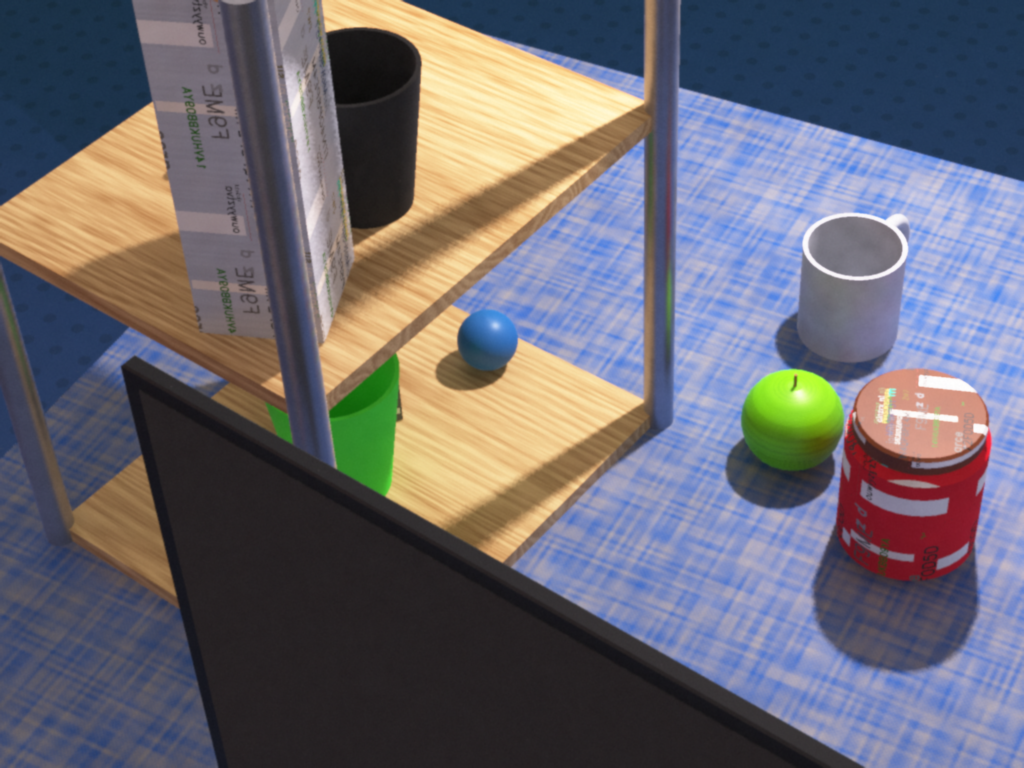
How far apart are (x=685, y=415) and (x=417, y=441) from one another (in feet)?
0.61

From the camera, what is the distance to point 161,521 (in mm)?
878

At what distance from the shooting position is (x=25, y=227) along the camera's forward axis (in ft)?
3.81

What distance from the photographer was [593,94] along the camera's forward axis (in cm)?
123.0

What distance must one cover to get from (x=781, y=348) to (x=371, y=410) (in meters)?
0.34

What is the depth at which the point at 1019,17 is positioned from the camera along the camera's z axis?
3.20 metres

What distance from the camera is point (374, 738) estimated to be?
34.16 inches

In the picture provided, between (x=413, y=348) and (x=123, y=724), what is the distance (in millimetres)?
357

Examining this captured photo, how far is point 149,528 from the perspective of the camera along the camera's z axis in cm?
133.1

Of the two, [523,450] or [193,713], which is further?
[523,450]

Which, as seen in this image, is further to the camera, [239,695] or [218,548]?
[239,695]

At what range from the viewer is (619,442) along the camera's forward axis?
1.37m

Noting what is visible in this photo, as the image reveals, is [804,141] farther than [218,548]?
Yes

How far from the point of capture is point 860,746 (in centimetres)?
119.6

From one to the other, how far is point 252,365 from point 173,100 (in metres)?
0.16

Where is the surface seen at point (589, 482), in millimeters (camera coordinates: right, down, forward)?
(52, 66, 1352)

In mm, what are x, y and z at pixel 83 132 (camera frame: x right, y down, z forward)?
(-653, -383, 3088)
